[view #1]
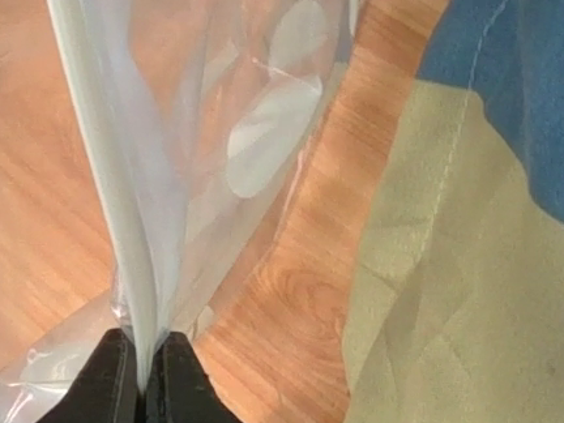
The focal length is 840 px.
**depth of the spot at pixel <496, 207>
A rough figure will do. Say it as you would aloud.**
Twenty centimetres.

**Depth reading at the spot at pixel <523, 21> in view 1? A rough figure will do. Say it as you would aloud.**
Eighteen centimetres.

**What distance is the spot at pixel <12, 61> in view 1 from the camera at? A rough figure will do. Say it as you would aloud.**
Thirty-seven centimetres.

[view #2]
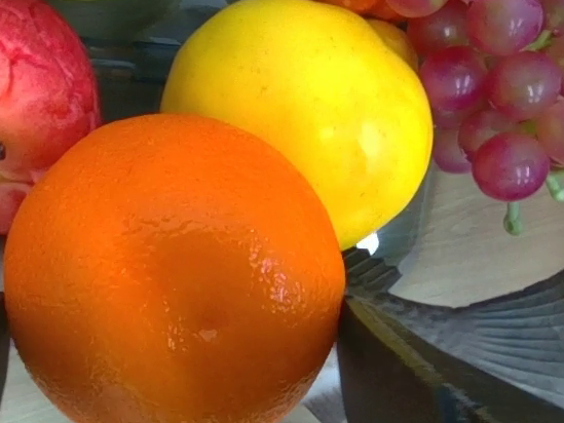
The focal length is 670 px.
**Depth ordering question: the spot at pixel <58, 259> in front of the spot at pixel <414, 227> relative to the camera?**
Yes.

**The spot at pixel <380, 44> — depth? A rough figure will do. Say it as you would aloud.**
Nineteen centimetres.

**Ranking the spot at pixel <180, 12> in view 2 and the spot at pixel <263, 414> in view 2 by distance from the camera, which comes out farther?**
The spot at pixel <180, 12> in view 2.

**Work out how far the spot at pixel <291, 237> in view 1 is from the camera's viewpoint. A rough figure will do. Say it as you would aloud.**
Thirty-three centimetres.

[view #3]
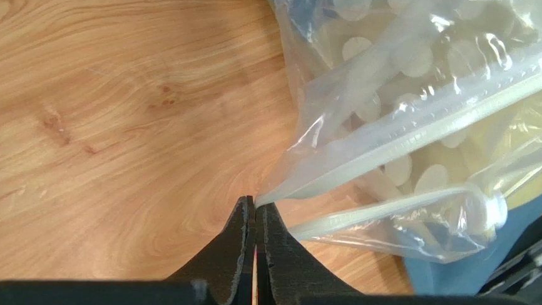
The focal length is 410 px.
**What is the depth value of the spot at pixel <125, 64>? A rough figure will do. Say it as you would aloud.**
Thirty-three centimetres.

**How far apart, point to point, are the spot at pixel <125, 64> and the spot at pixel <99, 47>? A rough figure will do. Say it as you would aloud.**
Two centimetres.

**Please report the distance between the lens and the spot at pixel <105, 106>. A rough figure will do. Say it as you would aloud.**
Thirty-two centimetres.

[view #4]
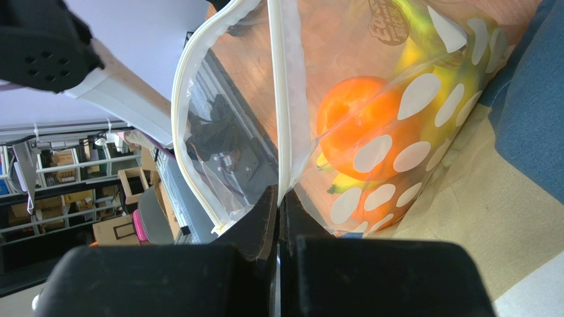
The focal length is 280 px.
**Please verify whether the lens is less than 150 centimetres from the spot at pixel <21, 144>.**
Yes.

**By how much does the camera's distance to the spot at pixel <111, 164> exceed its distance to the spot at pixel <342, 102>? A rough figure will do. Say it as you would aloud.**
Three hundred seventy-seven centimetres.

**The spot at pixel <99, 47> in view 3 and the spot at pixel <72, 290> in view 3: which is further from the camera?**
The spot at pixel <99, 47> in view 3.

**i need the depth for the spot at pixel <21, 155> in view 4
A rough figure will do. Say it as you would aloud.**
Seventy-two centimetres.

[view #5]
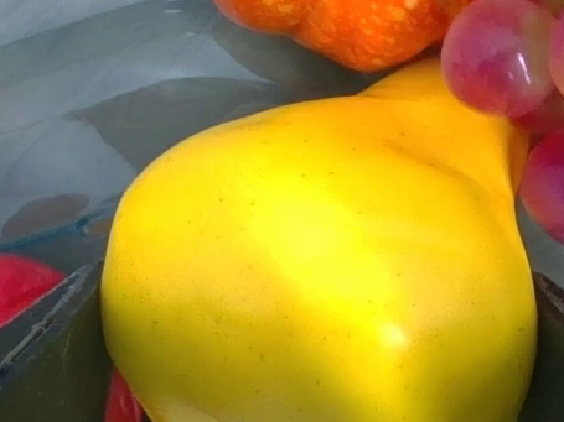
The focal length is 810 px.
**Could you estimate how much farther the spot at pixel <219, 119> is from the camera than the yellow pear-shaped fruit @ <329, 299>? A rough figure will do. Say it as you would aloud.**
Eight centimetres.

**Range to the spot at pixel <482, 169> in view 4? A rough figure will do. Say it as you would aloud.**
Seventeen centimetres.

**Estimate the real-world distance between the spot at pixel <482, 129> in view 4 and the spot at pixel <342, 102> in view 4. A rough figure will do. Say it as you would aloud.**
Ten centimetres.

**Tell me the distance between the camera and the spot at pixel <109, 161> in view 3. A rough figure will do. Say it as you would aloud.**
Thirty-two centimetres.

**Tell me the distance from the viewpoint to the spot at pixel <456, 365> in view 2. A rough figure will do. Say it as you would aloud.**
Eleven centimetres.

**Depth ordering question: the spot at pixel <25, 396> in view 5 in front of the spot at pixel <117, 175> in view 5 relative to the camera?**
Yes.

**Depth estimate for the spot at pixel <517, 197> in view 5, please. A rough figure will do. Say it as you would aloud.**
Fourteen centimetres.

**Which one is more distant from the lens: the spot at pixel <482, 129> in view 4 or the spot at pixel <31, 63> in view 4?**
The spot at pixel <31, 63> in view 4.

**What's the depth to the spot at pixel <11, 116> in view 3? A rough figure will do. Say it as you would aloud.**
Thirty centimetres.

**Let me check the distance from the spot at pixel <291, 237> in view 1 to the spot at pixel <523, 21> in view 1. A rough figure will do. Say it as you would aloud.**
Sixteen centimetres.

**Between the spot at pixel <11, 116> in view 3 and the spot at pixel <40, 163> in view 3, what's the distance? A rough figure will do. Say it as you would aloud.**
Four centimetres.

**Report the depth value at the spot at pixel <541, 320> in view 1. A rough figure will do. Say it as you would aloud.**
Seventeen centimetres.

